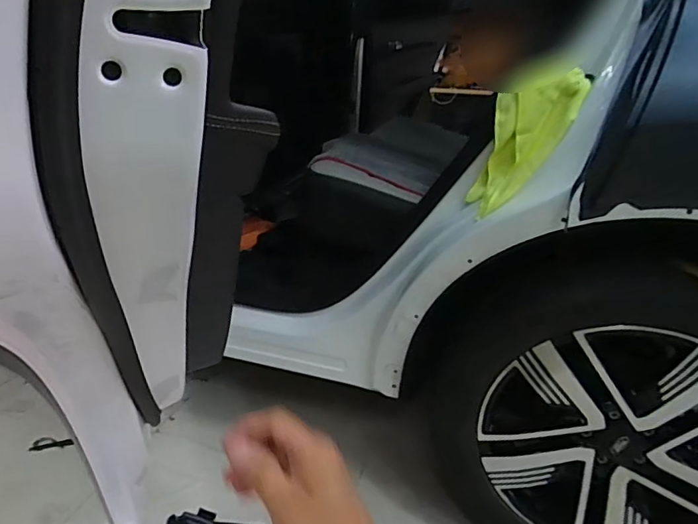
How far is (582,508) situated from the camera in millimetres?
1092

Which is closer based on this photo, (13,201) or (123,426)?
(13,201)

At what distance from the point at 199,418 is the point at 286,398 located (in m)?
0.275

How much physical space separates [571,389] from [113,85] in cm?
98.0

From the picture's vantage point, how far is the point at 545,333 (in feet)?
3.238

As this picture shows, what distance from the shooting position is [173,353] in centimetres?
64.9

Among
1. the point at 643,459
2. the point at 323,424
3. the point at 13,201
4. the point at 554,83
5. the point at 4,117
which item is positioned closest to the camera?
the point at 4,117

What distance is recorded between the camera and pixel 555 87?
90.9 centimetres

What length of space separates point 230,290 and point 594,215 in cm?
59.7

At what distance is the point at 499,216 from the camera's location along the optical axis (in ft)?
3.036

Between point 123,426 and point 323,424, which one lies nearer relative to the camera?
point 123,426

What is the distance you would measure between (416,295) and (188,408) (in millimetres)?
875

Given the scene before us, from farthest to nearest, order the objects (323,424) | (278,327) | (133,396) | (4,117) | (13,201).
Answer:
(323,424), (278,327), (133,396), (13,201), (4,117)

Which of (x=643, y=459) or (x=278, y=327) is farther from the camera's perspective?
(x=278, y=327)

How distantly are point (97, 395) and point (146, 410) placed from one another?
0.113 metres

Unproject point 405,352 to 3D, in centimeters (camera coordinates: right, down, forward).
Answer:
(11.8, 19.4, 110.4)

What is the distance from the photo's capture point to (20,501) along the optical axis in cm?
117.7

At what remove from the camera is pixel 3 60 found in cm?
23.5

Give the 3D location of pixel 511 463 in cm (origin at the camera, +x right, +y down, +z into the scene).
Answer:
(33.8, 42.3, 110.4)

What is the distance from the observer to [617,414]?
1008mm

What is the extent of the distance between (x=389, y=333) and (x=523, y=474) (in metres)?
0.411

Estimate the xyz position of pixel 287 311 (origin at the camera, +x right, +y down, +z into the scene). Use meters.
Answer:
(-0.153, 0.122, 1.244)

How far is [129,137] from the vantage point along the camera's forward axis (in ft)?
1.020
